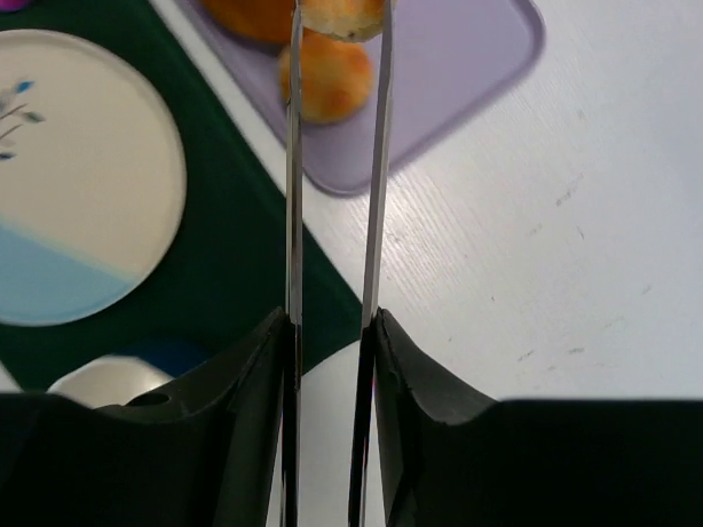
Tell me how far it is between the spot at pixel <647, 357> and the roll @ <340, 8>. Roughly 0.370 m
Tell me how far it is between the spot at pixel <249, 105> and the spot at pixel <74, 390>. Roughly 0.231 m
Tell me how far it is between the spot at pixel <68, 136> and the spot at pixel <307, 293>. Roughly 0.209 m
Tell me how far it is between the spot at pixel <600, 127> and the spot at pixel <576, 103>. Roughly 0.028 m
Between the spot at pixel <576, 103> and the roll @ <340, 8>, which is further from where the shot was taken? The spot at pixel <576, 103>
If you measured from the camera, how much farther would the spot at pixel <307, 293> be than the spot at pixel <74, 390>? Roughly 0.104 m
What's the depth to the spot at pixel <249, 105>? Roughly 0.347 m
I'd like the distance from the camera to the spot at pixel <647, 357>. Roughly 0.377 m
